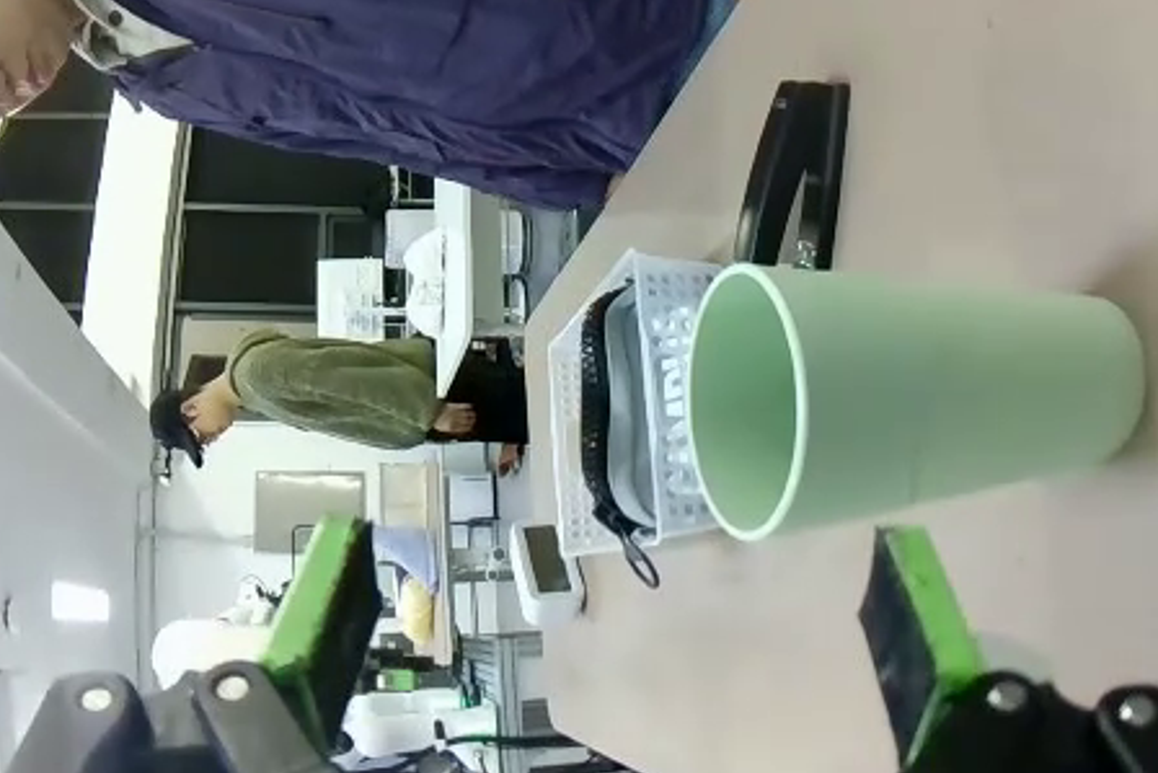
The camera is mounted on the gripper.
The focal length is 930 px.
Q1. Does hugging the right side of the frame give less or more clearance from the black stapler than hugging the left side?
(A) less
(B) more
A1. (A) less

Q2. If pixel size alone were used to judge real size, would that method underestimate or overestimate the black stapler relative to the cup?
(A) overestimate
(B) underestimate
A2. (B) underestimate

